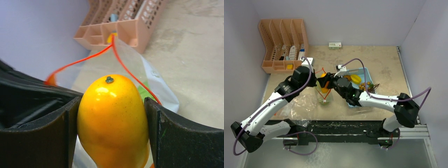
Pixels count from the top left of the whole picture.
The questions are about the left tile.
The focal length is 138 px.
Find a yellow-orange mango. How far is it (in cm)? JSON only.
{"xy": [111, 122], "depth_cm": 10.0}
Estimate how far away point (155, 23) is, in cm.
46.2
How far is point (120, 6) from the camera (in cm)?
55.3
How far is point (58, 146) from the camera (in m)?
0.086
